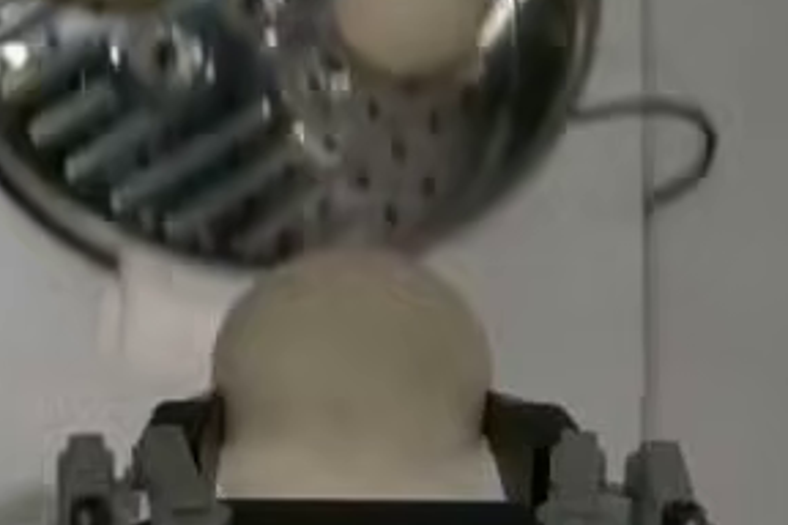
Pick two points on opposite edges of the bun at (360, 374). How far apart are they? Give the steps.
Actual size ~ 7.0 cm
Edges: (214, 374), (491, 374)
Size in the image = 491 - 214 = 277 px
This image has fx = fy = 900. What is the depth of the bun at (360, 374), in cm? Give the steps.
Depth = focal length * actual size / size in the image = 900 * 7.0 / 277 = 22.7 cm
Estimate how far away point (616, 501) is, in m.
0.16
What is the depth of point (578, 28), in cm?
39.5
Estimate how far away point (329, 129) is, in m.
0.43
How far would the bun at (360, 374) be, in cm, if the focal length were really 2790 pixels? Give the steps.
Depth = focal length * actual size / size in the image = 2790 * 7.0 / 277 = 70.5 cm
